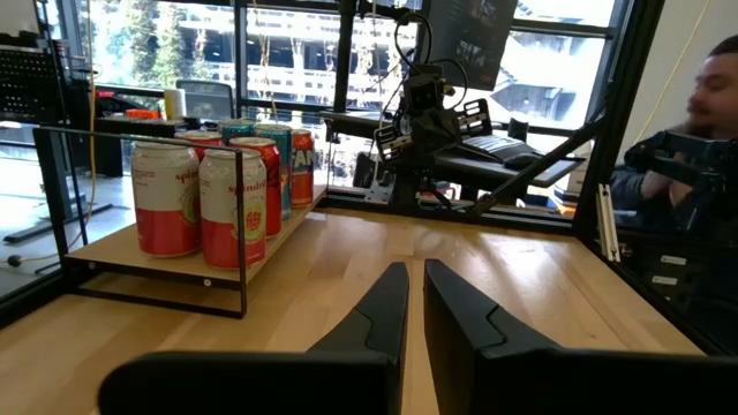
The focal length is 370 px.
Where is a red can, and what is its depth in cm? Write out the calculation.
Location: (303, 144)
Edge pixels: (302, 129), (302, 206)
Span in the image = 206 - 129 = 77 px
Real span ~ 12.3 cm
Distance = focal length * real span / span in the image = 370 * 12.3 / 77 = 59.1 cm
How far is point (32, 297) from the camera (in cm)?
37.1
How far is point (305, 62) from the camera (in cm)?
322.2
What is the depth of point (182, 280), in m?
0.384
